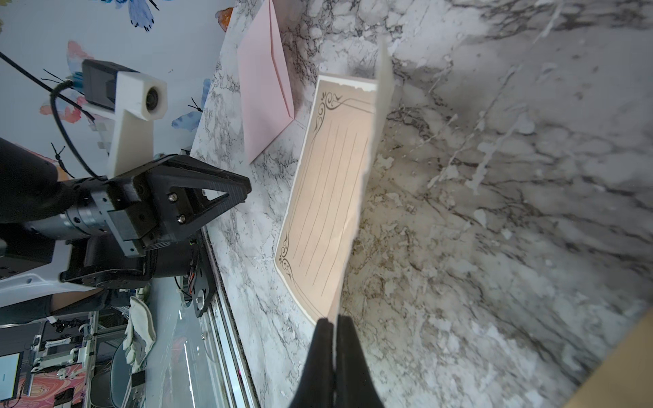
Query: Distance from the point at (361, 340) to the point at (225, 58) in inches?
Result: 19.6 inches.
Query: Distance from the point at (484, 360) to the point at (87, 246) in inches?
Result: 16.6 inches.
Query: Distance from the point at (537, 54) to the point at (182, 390) in inches?
Result: 23.4 inches.
Query: The point at (225, 58) vs the point at (484, 360): is the first one farther from the camera?
Result: Yes.
Query: How far from the camera would you say the point at (361, 340) is in inches?
Result: 6.7 inches.
